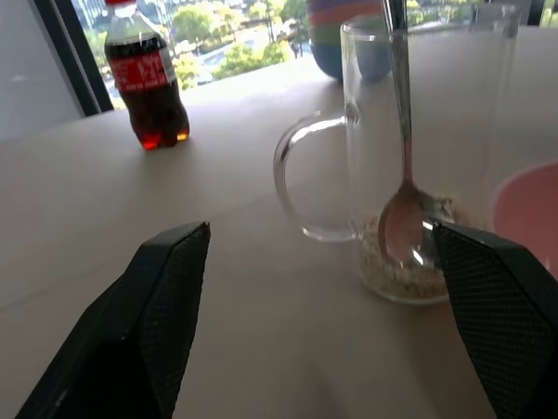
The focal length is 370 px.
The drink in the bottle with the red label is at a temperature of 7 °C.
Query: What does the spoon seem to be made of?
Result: Shiny metal
Query: how much farther is the spot at (140, 149) compared to the spot at (156, 241)
Result: About 32.6 cm.
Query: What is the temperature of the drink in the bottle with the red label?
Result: The drink is at 7 °C.
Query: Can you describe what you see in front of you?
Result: Between two black gripper fingers, I see a pale tabletop with a clear mug holding a spoon and some grainy flakes, a cola bottle, a striped rainbow-colored item and part of a pink object, with greenery outside a window behind them.
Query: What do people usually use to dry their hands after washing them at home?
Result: A towel
